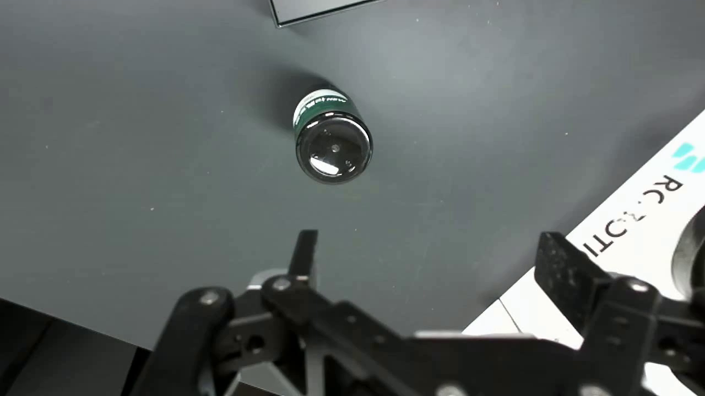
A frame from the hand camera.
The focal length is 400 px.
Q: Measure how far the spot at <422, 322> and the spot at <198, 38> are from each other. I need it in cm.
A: Around 47.0 centimetres.
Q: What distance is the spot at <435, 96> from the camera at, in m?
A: About 0.437 metres from the camera.
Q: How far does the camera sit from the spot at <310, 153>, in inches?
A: 12.8 inches.
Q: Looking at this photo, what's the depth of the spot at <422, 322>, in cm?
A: Depth: 60.0 centimetres.
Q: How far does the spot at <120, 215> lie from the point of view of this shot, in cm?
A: 44.8 centimetres or so.
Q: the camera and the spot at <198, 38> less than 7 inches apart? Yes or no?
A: no
